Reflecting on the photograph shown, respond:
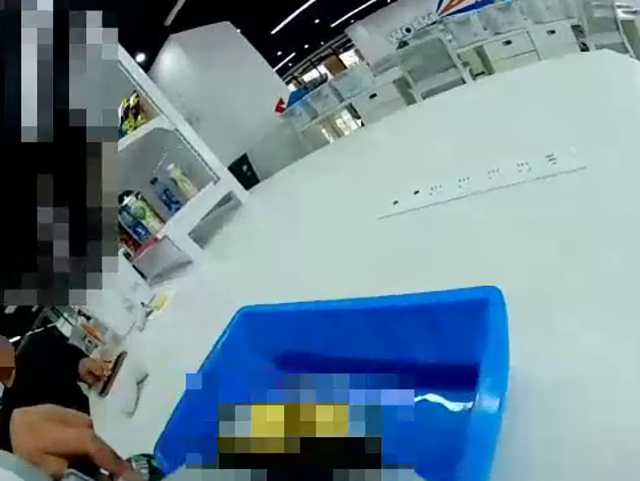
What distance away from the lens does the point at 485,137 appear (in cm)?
37.6

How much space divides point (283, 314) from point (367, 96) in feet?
7.108

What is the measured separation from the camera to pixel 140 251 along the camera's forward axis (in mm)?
972

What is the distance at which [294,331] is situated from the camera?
0.723 feet

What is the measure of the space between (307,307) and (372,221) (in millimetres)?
226

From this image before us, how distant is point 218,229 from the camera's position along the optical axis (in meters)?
1.063

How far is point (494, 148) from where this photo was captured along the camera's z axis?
337mm

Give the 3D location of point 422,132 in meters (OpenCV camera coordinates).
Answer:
(0.222, -0.236, 0.546)

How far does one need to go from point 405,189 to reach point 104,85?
1396 millimetres

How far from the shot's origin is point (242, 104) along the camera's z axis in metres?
2.368

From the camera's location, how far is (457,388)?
150 millimetres

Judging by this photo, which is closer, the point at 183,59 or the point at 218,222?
the point at 218,222

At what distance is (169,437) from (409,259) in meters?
0.286

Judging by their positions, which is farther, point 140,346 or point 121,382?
point 140,346

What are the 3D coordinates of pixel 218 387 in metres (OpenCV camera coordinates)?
(-0.089, 0.128, 0.211)

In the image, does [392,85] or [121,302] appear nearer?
[121,302]

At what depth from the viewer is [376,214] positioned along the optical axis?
0.399 m

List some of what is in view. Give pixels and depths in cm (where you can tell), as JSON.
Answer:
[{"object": "blue box", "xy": [396, 358], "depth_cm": 17.5}, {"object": "power strip", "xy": [482, 178], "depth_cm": 30.7}, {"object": "white table", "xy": [608, 211]}]
